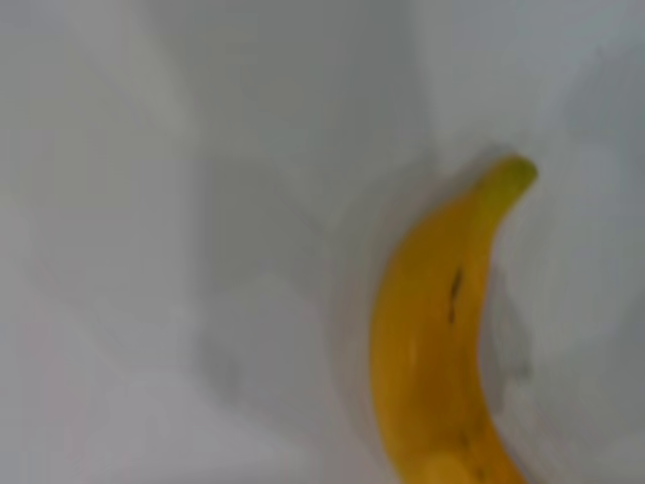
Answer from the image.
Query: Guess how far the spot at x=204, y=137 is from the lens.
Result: 17.4 cm
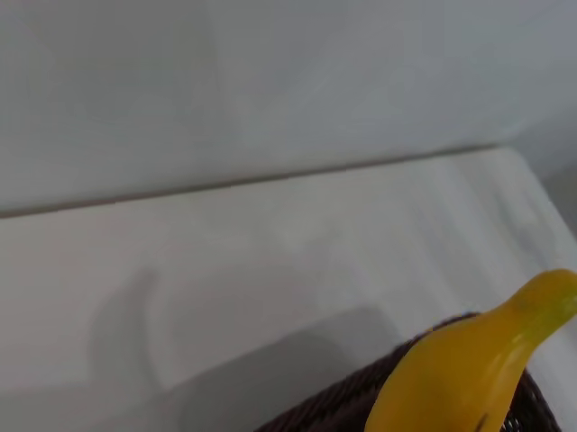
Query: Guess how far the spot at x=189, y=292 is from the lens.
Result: 38.4 cm
